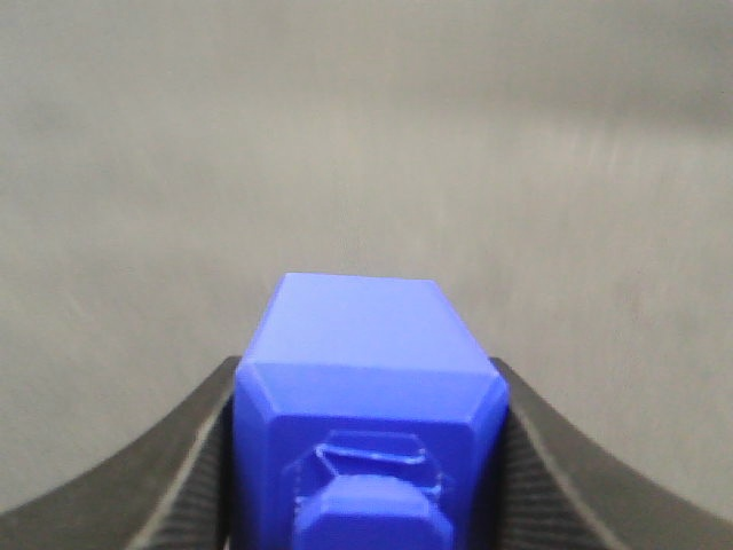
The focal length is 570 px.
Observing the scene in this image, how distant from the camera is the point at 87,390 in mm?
374

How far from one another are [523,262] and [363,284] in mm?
328

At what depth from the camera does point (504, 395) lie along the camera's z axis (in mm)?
98

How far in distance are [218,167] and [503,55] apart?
348mm

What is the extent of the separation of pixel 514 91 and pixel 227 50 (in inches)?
12.73

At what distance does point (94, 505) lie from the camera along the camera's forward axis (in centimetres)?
6.9

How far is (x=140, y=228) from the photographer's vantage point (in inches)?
18.41

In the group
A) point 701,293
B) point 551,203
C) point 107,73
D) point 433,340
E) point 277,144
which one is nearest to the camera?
point 433,340

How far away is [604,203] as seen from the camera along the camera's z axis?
0.489 meters

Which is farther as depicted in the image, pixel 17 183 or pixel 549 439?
pixel 17 183

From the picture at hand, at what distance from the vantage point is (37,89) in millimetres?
598

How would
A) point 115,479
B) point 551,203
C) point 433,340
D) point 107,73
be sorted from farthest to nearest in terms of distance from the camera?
point 107,73 > point 551,203 > point 433,340 > point 115,479

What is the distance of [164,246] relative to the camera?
1.493 ft

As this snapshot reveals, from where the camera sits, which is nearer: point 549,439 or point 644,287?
point 549,439

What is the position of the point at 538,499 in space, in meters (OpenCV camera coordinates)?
(0.024, 0.033, 0.079)

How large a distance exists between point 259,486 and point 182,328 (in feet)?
1.113

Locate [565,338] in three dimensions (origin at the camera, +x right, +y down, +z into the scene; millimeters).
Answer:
(139, 58, 399)

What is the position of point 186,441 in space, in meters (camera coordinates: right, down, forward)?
(-0.027, 0.028, 0.086)

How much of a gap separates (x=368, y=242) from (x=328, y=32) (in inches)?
13.23

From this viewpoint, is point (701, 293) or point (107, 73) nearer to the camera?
point (701, 293)

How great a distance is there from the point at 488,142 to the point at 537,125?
0.192 feet

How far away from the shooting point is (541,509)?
0.254 feet

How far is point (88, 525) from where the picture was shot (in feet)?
0.211
